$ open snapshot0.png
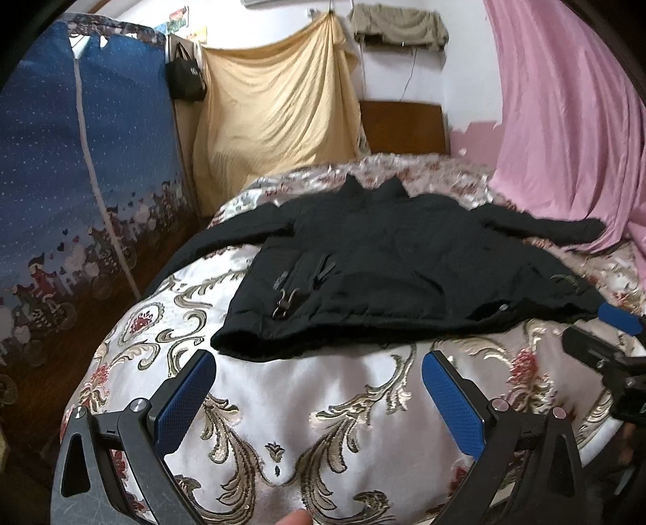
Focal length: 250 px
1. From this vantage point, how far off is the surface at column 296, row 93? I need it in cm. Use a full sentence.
In this image, the depth of the surface at column 296, row 93 is roughly 133.4 cm.
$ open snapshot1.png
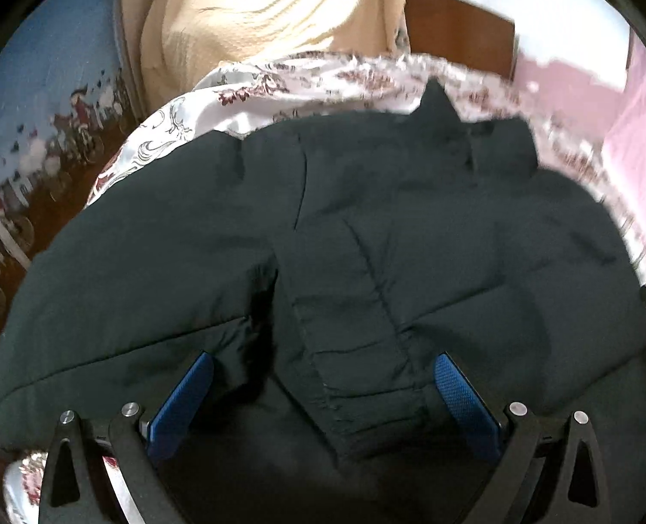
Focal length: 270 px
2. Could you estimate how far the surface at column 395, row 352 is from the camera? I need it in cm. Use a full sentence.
The camera is separated from the surface at column 395, row 352 by 11.8 cm.
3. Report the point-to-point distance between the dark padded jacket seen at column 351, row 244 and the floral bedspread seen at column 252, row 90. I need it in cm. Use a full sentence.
The 3D distance between the dark padded jacket seen at column 351, row 244 and the floral bedspread seen at column 252, row 90 comes to 33.0 cm.
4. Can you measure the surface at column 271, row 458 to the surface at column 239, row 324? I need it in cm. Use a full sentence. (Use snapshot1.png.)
In the real scene, the surface at column 271, row 458 and the surface at column 239, row 324 are separated by 6.2 cm, point to point.
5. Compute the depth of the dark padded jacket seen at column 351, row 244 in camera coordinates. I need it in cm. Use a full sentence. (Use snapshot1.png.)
Along the camera's viewing axis, the dark padded jacket seen at column 351, row 244 is 15.3 cm out.
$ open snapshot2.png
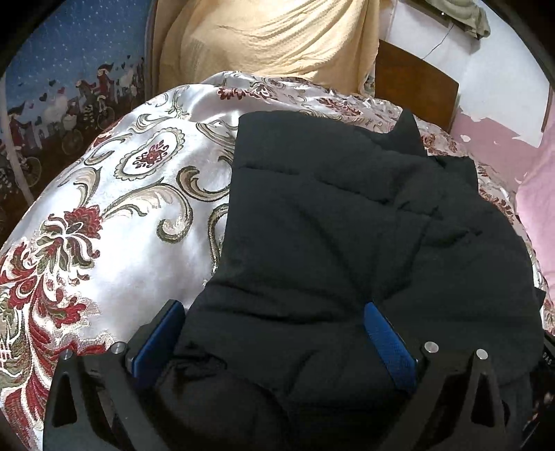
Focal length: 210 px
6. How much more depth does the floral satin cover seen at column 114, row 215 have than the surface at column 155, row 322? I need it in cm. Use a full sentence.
From the camera, the floral satin cover seen at column 114, row 215 is more distant than the surface at column 155, row 322 by 3.4 cm.
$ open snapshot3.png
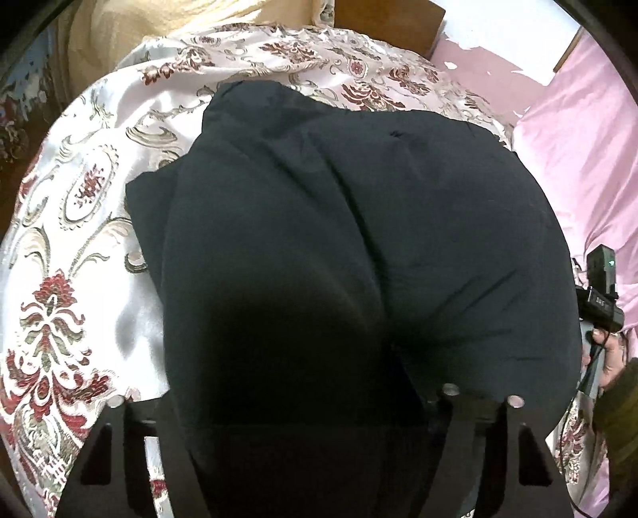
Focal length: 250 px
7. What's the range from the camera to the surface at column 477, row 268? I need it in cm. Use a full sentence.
The surface at column 477, row 268 lies at roughly 11.7 cm from the camera.
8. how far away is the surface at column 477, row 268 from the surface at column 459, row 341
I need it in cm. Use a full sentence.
The surface at column 477, row 268 lies at a distance from the surface at column 459, row 341 of about 4.3 cm.
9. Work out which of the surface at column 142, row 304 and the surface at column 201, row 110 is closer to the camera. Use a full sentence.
Weighing the surface at column 142, row 304 against the surface at column 201, row 110 for camera distance, the nearer is the surface at column 142, row 304.
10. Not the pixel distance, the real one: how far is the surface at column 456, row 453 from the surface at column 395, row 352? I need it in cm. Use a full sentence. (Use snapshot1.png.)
Taking depth into account, the surface at column 456, row 453 and the surface at column 395, row 352 are 6.1 cm apart.
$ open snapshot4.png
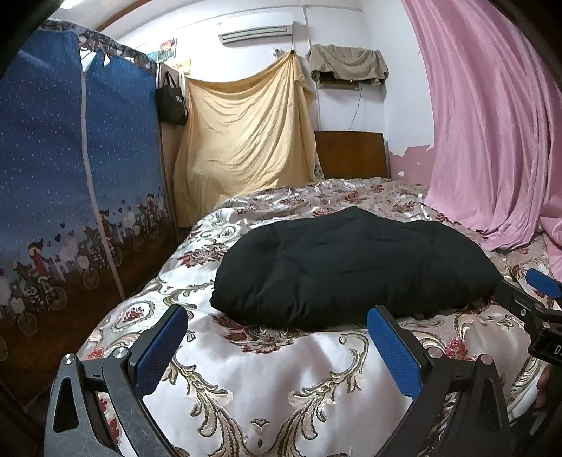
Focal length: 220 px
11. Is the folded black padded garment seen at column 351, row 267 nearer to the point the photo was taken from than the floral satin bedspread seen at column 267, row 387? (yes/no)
no
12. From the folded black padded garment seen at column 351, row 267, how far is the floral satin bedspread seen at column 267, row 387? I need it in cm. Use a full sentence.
The real-world distance between the folded black padded garment seen at column 351, row 267 and the floral satin bedspread seen at column 267, row 387 is approximately 19.7 cm.
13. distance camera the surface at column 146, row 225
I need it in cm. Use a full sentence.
The range from the camera to the surface at column 146, row 225 is 102.0 cm.
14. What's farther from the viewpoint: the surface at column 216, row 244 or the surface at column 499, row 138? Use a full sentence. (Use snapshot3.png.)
Ranking the surface at column 216, row 244 and the surface at column 499, row 138 by depth, the farther comes out as the surface at column 499, row 138.
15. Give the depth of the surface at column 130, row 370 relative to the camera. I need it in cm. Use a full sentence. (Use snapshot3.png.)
The distance between the lens and the surface at column 130, row 370 is 9.3 cm.
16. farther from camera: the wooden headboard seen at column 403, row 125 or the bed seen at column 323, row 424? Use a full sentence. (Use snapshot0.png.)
Between the wooden headboard seen at column 403, row 125 and the bed seen at column 323, row 424, the greater distance from the camera belongs to the wooden headboard.
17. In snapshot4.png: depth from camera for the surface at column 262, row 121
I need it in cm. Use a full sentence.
Along the camera's viewing axis, the surface at column 262, row 121 is 158.3 cm out.
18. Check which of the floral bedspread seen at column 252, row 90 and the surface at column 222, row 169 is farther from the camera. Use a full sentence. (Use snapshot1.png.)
Between the floral bedspread seen at column 252, row 90 and the surface at column 222, row 169, the more distant from the lens is the floral bedspread seen at column 252, row 90.
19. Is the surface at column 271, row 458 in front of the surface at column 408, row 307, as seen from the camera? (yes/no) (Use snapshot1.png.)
yes
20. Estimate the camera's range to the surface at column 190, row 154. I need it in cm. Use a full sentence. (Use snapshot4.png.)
The z-distance from the camera to the surface at column 190, row 154 is 143.6 cm.
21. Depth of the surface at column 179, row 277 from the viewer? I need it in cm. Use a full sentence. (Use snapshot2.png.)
The surface at column 179, row 277 has a depth from the camera of 10.3 cm.
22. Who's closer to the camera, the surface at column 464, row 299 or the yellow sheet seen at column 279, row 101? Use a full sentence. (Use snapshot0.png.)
Of the surface at column 464, row 299 and the yellow sheet seen at column 279, row 101, the camera is closer to the surface at column 464, row 299.
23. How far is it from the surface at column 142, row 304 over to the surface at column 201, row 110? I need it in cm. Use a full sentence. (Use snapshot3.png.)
Measured point to point, the surface at column 142, row 304 and the surface at column 201, row 110 are 23.6 cm apart.
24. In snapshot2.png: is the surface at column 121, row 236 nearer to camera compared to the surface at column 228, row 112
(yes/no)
yes
